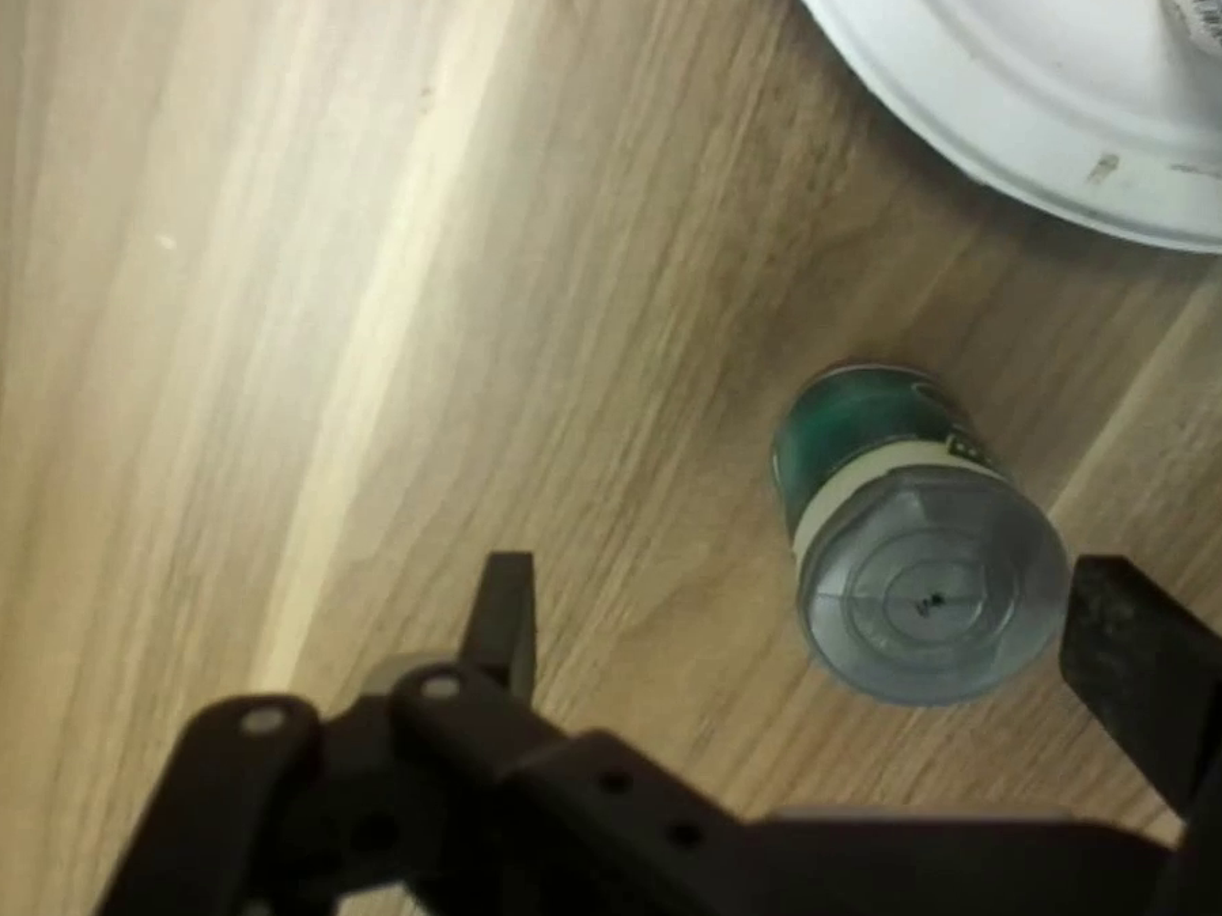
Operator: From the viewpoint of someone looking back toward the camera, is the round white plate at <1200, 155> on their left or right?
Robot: Left.
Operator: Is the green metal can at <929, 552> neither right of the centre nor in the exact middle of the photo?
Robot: No.
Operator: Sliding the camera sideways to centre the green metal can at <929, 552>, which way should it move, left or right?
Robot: Right.
